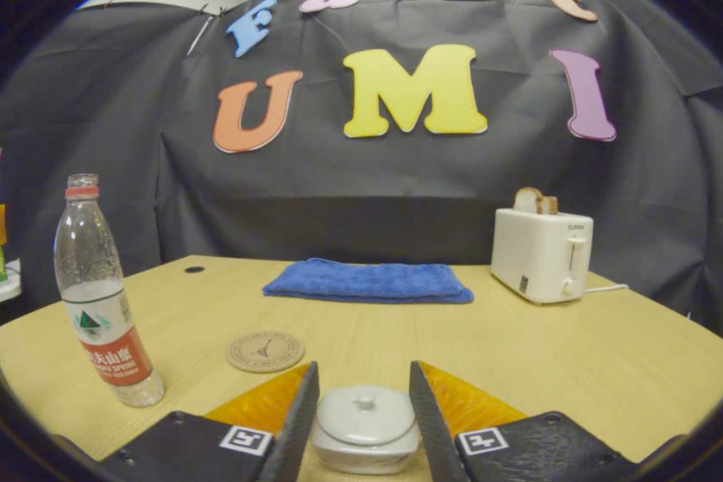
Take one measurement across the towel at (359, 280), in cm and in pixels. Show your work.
Actual size ~ 35.9 cm
Endpoints: (277, 277), (464, 286)
Size in the image = sqrt((464 - 277)**2 + (286 - 277)**2) = 187 px
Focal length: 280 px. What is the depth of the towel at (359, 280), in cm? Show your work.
Depth = focal length * actual size / size in the image = 280 * 35.9 / 187 = 53.8 cm
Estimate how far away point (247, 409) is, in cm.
8.9
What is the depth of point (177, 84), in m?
0.677
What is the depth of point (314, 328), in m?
0.365
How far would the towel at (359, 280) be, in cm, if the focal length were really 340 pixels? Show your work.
Depth = focal length * actual size / size in the image = 340 * 35.9 / 187 = 65.3 cm
